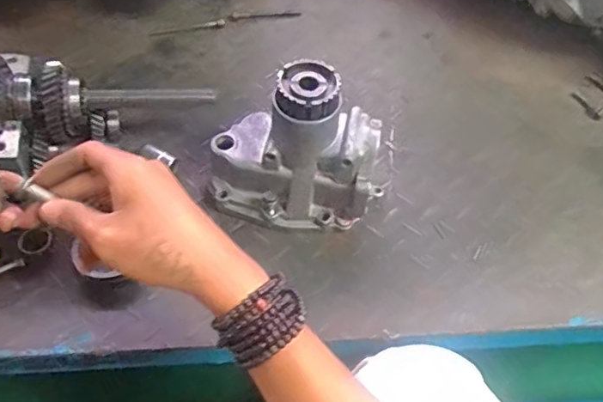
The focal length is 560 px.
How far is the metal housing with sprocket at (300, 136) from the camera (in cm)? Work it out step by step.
Endpoints: (209, 141), (381, 141)
Actual size ≈ 17.6 cm
Apparent size = 381 - 209 = 172 px
Depth = focal length * actual size / apparent size = 560 * 17.6 / 172 = 57.3 cm
